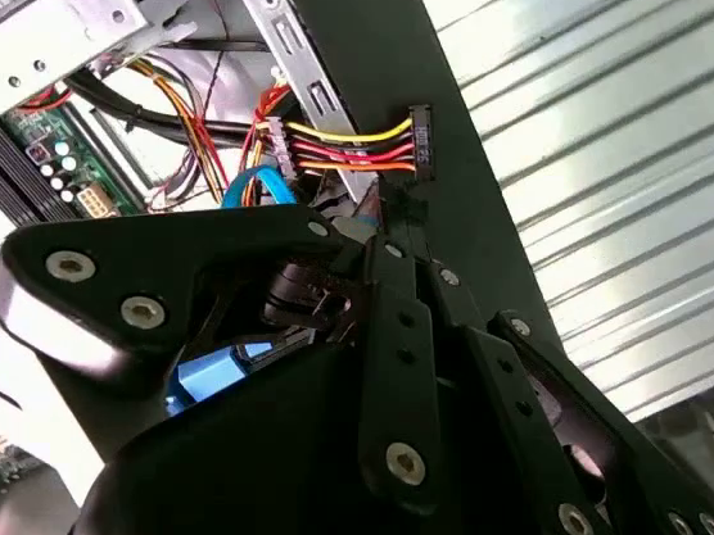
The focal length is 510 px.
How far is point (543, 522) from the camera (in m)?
0.07
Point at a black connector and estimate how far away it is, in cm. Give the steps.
Pixel: (419, 113)
Opposite edges: (419, 105), (424, 179)
Size in pixels = √((424 - 419)² + (179 - 105)²) = 74 px
Physical size ≈ 2.3 cm
Distance = focal length × physical size / size in pixels = 510 × 2.3 / 74 = 15.9 cm
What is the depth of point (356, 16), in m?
0.16
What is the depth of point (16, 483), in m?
0.41
